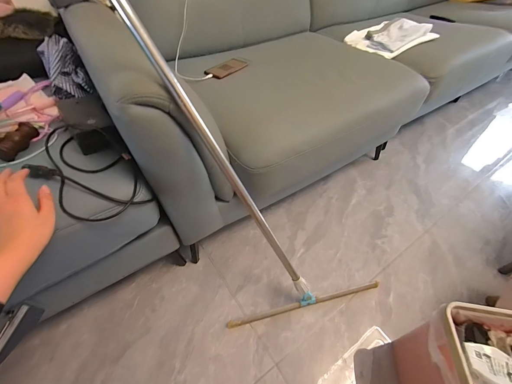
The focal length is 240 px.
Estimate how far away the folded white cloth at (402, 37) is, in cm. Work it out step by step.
Edges: (364, 38), (432, 25)
Physical span ≈ 29.7 cm
Apparent span = √((432 - 364)² + (38 - 25)²) = 69 px
Distance from the camera = focal length × physical span / apparent span = 240 × 29.7 / 69 = 103.3 cm
